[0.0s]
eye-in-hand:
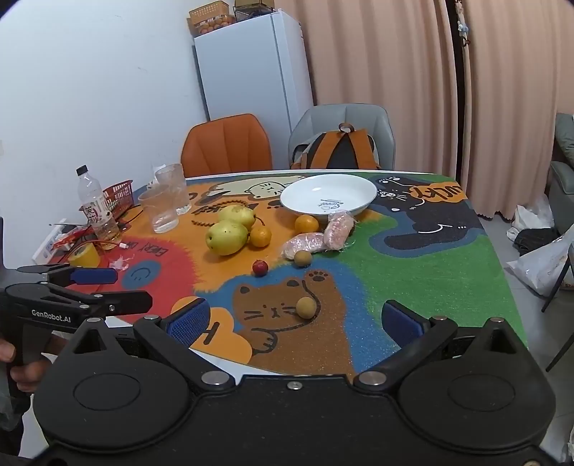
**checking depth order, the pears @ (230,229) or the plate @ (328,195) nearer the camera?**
The pears.

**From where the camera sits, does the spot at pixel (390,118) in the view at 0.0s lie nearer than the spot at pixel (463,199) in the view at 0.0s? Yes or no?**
No.

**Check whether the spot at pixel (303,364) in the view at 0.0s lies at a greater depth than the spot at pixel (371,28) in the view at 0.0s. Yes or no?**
No.

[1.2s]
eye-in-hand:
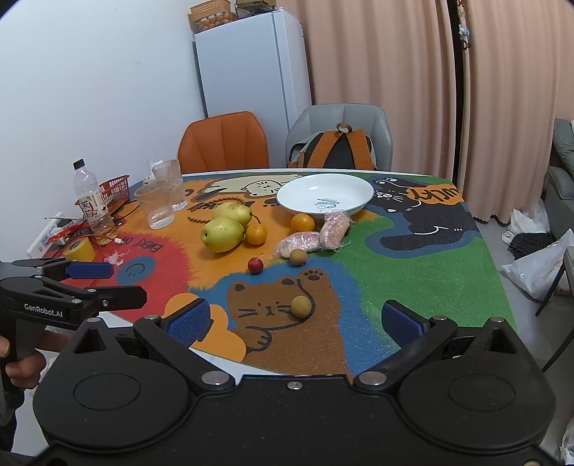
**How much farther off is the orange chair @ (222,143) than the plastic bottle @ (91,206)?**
Approx. 84.0 centimeters.

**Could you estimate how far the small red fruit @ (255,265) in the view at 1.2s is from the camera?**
Approx. 41.5 centimeters.

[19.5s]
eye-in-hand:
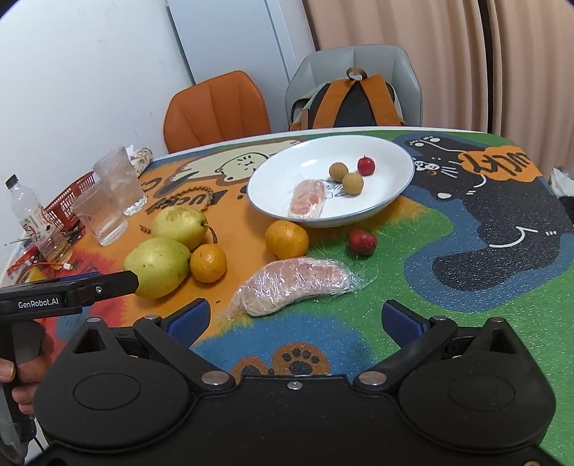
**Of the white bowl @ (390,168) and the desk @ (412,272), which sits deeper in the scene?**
The white bowl.

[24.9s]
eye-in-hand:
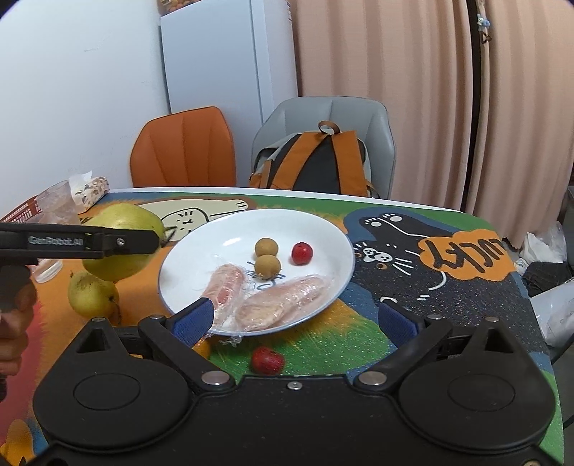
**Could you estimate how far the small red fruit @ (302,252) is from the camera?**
Approx. 30.3 centimeters.

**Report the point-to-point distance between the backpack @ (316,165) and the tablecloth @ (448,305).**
Approx. 55.5 centimeters.

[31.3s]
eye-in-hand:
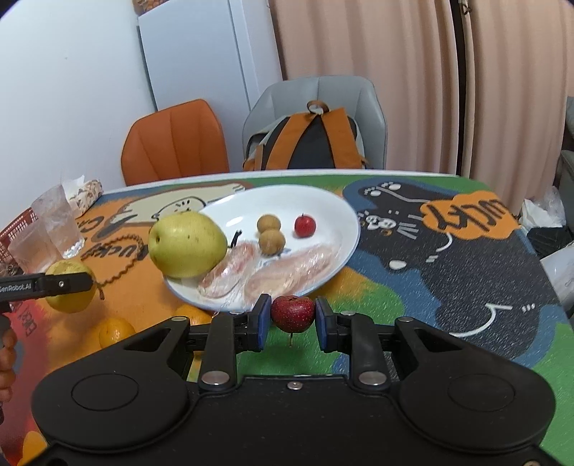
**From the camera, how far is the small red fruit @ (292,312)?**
Approx. 12.3 centimeters.

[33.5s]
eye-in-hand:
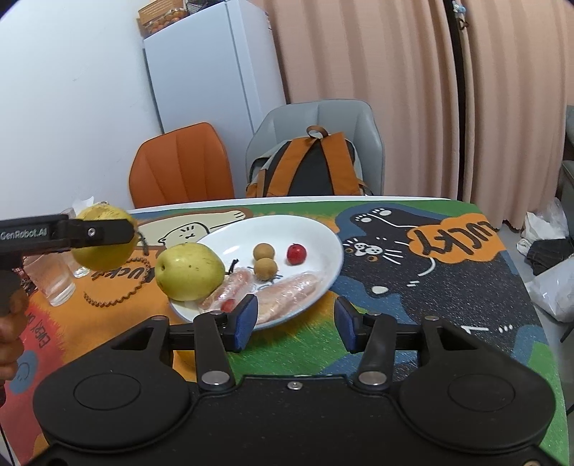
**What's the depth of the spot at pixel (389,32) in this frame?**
Approx. 104.4 centimeters.

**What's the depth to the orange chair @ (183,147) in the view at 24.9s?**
Approx. 106.5 centimeters.

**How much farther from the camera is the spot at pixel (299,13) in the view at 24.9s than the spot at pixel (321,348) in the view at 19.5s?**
89.9 centimeters.

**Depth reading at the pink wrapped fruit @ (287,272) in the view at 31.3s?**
Approx. 21.5 centimeters.

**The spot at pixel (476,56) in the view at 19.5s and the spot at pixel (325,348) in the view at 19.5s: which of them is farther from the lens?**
The spot at pixel (476,56) in the view at 19.5s.

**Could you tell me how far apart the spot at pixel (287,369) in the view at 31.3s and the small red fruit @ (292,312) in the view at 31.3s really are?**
Approx. 9.0 centimeters.

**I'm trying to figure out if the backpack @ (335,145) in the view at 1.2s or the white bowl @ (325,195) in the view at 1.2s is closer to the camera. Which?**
The white bowl.

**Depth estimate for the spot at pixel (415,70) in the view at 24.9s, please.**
Approx. 110.6 centimeters.

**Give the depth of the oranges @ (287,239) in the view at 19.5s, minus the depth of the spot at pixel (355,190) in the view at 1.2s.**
-34.6 centimeters.

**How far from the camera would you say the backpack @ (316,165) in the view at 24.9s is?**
Approx. 71.8 centimeters.

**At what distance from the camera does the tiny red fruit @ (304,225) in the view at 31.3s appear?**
Approx. 29.8 centimeters.

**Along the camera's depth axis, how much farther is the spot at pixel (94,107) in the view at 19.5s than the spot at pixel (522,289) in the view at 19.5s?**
Approx. 53.3 centimeters.

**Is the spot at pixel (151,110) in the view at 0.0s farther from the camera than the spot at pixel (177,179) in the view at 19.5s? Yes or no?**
Yes.

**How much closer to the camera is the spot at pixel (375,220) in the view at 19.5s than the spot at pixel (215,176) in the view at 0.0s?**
62.6 centimeters.

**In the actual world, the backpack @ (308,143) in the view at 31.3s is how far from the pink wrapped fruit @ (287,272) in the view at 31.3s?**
Approx. 56.9 centimeters.

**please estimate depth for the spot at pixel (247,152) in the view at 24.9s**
Approx. 113.1 centimeters.

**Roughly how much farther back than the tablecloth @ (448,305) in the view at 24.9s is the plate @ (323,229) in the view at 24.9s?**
Approx. 7.7 centimeters.

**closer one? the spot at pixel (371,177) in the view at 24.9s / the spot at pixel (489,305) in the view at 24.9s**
The spot at pixel (489,305) in the view at 24.9s.

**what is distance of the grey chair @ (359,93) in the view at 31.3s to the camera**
Approx. 70.6 centimeters.

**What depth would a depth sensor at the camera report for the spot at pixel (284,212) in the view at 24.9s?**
Approx. 35.3 centimeters.

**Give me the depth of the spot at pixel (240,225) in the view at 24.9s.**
Approx. 35.1 centimeters.

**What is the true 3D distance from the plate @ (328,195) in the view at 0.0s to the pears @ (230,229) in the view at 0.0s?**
Approx. 26.2 centimeters.

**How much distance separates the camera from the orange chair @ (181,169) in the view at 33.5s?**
Approx. 111.2 centimeters.

